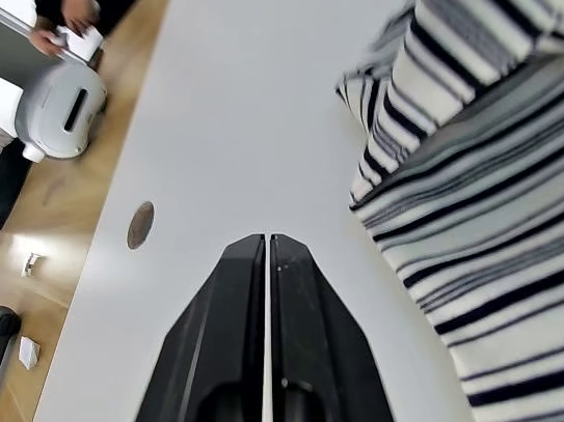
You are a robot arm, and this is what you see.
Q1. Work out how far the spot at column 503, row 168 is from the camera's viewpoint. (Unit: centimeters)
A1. 12.3 cm

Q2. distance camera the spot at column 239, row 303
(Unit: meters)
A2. 0.063 m

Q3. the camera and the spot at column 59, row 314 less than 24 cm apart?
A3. no

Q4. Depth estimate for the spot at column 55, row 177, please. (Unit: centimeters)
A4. 67.7 cm

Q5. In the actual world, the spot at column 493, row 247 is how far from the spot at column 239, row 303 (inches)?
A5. 3.9 in

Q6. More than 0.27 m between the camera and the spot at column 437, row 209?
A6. no

